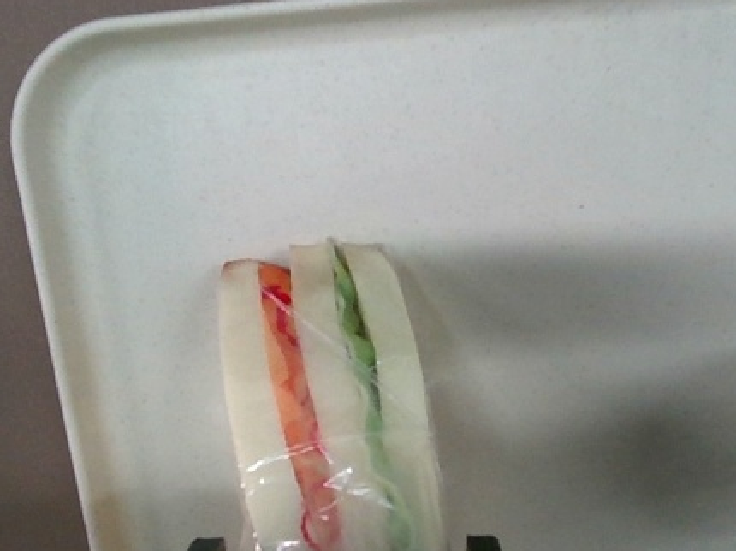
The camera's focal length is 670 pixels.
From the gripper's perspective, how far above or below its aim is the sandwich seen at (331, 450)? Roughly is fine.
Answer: 3 centimeters up
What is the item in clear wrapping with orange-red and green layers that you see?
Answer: A wrapped sandwich
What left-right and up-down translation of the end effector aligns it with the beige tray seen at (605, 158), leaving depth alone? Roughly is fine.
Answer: 7 centimeters to the right, 9 centimeters up
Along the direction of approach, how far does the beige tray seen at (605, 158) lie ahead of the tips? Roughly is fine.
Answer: 3 centimeters
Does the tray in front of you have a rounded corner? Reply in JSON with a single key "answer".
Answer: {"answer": "yes"}
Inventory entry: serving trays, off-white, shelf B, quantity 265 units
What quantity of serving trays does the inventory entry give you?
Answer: 265 units
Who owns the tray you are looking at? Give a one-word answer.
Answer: Unknown
